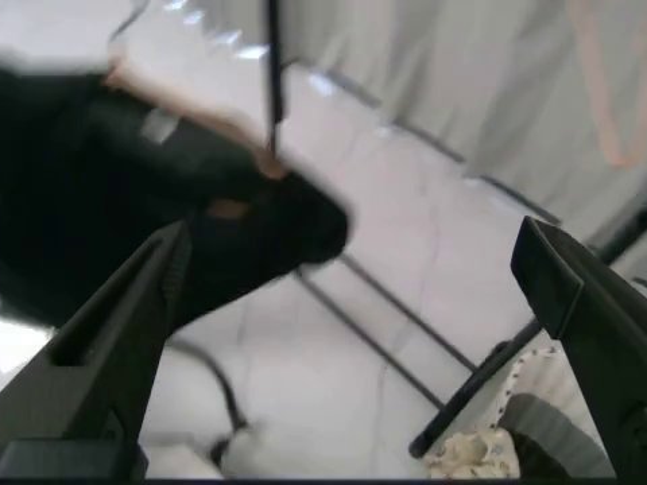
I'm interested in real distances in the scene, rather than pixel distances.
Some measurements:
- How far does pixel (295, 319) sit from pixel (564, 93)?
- 1.00 m
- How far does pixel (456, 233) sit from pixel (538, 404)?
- 0.68 m
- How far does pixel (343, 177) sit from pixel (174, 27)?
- 1.13 m
